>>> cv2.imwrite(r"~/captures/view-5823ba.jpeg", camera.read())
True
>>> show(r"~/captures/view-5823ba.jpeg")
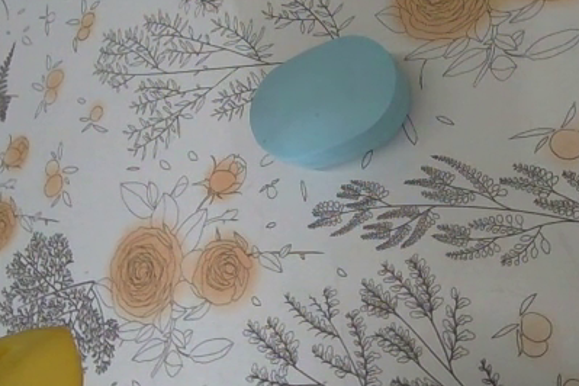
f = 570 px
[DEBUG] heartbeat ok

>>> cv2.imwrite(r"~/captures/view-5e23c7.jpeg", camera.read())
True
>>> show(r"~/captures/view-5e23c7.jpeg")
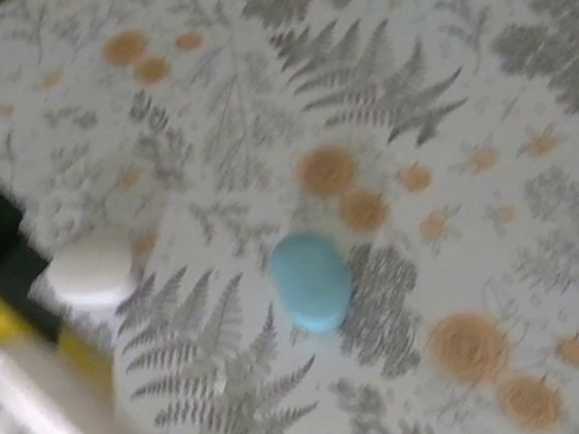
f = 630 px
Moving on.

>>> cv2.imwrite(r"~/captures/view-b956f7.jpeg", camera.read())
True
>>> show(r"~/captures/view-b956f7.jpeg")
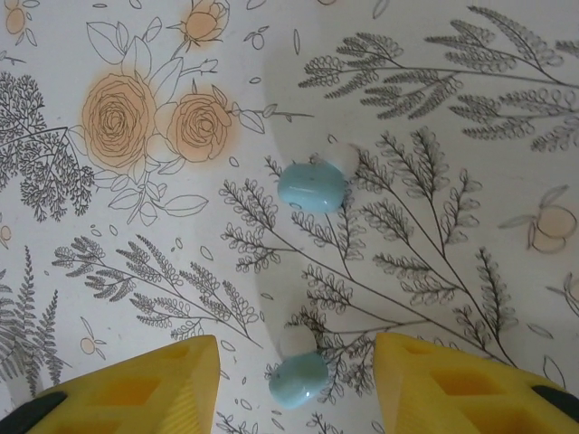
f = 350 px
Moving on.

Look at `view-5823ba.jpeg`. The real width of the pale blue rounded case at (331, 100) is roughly 59 mm.
